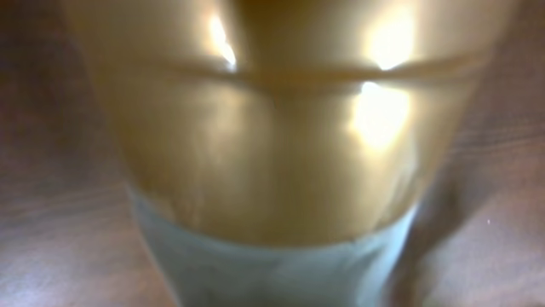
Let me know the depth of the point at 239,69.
I'd estimate 9.1 inches.
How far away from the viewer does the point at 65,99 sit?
That's 8.0 inches.
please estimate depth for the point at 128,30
Maybe 8.0 inches.
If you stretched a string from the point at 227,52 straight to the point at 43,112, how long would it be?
It's about 5.7 inches.
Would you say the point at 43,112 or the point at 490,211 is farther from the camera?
The farther one is the point at 490,211.
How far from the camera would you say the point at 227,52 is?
Roughly 8.8 inches from the viewpoint.
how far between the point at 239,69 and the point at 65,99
approx 5.3 inches
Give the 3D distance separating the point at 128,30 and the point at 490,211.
I get 18.1 inches.
